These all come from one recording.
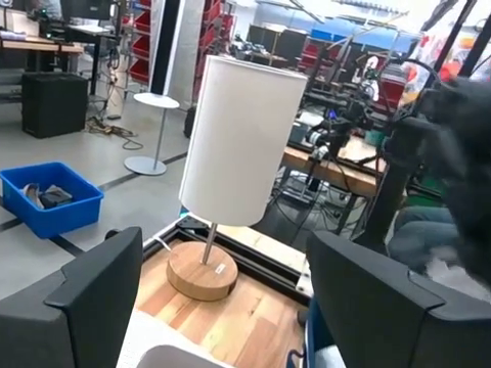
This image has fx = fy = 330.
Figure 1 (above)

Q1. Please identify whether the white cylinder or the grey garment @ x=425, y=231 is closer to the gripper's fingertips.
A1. the grey garment

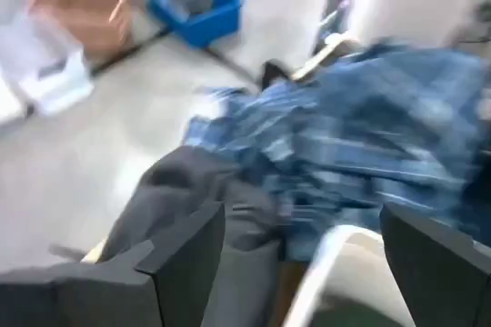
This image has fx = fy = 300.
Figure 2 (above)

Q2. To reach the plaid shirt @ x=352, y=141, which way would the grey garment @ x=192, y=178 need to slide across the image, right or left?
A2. right

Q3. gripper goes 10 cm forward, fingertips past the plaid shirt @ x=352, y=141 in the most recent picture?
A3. no

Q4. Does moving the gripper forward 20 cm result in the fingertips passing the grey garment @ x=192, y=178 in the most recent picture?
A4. no

